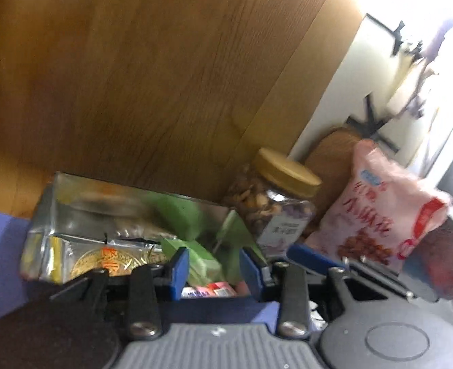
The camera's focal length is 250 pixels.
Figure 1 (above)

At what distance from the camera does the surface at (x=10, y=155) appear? 21.2 centimetres.
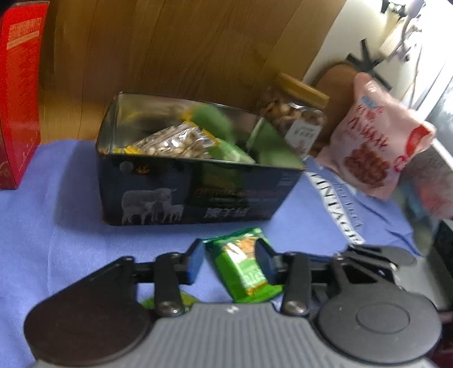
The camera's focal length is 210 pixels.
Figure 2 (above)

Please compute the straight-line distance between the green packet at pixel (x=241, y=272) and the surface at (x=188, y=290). 4.8 centimetres.
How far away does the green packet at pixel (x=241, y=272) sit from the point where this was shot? 16.6 centimetres.
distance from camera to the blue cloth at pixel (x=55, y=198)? 16.3 centimetres.
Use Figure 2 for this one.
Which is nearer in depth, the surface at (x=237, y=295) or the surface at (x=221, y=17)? The surface at (x=237, y=295).
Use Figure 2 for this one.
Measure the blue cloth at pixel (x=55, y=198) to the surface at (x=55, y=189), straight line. 1.2 centimetres.
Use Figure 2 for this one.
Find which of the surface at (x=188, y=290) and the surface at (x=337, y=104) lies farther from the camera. The surface at (x=337, y=104).
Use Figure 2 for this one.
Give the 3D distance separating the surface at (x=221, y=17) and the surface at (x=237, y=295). 31.8 centimetres.
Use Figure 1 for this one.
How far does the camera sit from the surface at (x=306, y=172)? 31.9 centimetres.
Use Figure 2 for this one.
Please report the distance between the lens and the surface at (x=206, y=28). 22.5 centimetres.
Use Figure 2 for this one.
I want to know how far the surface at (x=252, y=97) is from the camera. 34.0 centimetres.
